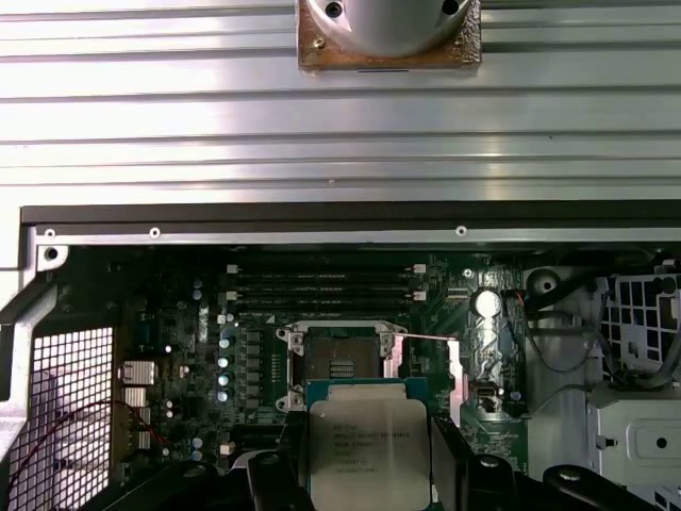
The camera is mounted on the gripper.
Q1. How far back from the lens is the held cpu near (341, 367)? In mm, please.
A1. 328 millimetres

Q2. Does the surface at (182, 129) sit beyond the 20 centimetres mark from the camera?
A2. Yes

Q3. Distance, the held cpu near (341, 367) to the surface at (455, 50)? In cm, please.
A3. 28.1 centimetres

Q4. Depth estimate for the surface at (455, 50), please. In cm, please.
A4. 35.5 centimetres

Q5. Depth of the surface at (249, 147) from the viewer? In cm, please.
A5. 36.9 centimetres

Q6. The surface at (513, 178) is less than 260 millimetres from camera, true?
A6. No

